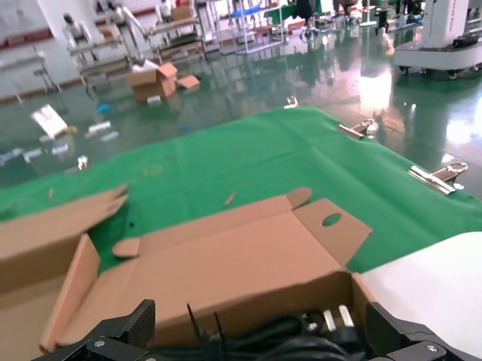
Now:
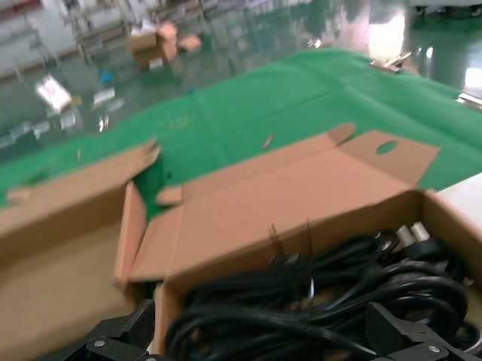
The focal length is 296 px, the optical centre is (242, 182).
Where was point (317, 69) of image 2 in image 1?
[290, 127]
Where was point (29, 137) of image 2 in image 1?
[19, 160]
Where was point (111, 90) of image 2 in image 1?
[107, 121]
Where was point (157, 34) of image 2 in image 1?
[157, 70]
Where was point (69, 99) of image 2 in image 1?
[65, 126]
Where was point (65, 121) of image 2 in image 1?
[56, 148]
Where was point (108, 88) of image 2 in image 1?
[104, 120]
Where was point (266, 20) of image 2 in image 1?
[263, 66]
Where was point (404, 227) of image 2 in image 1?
[327, 311]
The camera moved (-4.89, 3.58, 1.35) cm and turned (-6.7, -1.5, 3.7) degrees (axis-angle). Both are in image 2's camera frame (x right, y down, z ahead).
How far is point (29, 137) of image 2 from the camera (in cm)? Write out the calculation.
In image 1: (19, 160)
Lens distortion: small
Corrected for the turn = (19, 160) rotated by (6.7, 1.5, -3.7) degrees = (26, 140)
Shift in x = 26 − 29 = -3 px, too small to triangulate
Depth by eye ≈ 323.5 cm
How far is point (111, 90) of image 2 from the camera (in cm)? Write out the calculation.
In image 1: (107, 121)
Lens distortion: small
Corrected for the turn = (107, 121) rotated by (6.7, 1.5, -3.7) degrees = (108, 94)
Shift in y = 94 − 90 = 4 px, too small to triangulate
Depth by eye ≈ 373.5 cm
